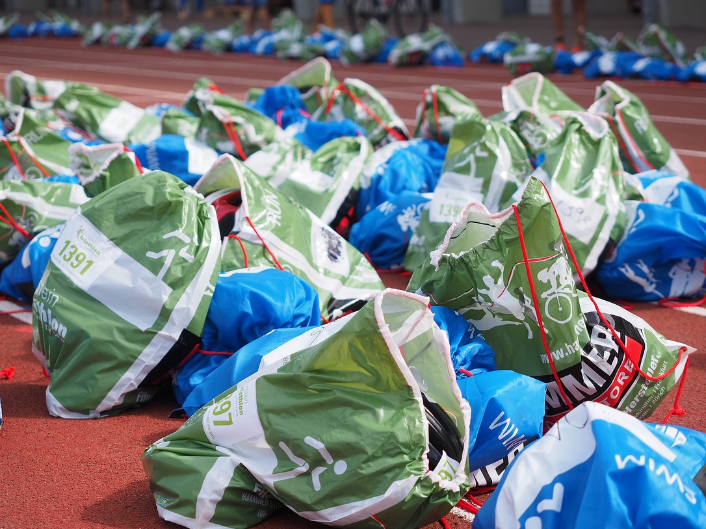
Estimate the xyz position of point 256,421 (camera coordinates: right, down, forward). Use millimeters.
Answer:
(-270, 439, 2504)

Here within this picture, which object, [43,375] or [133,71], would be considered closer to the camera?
[43,375]

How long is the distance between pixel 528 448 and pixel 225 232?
6.49 feet

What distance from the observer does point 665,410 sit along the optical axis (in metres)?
3.32

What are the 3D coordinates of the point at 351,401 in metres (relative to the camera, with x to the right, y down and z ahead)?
(0.00, 0.37, 2.42)

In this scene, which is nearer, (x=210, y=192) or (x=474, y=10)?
(x=210, y=192)

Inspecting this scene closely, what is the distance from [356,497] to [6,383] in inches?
76.3

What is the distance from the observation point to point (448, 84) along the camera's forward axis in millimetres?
12455

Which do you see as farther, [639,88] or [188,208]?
[639,88]

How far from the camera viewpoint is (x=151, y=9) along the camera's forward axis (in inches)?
1214

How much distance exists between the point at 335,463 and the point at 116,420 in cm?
120

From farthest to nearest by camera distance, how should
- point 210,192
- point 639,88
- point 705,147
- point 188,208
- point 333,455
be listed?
1. point 639,88
2. point 705,147
3. point 210,192
4. point 188,208
5. point 333,455

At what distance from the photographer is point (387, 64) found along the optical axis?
585 inches

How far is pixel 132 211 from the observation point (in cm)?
327

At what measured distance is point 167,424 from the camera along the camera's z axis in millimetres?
3263

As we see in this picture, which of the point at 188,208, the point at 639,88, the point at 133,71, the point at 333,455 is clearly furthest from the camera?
the point at 133,71

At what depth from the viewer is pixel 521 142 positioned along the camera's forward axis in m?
4.99

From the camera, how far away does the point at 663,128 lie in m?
8.86

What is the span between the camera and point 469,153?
4.65 metres

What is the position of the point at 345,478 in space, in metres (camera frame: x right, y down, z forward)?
(-0.02, 0.58, 2.42)

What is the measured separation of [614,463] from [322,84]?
5.12 m

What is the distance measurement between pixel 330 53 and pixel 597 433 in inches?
558

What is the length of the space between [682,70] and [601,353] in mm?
9724
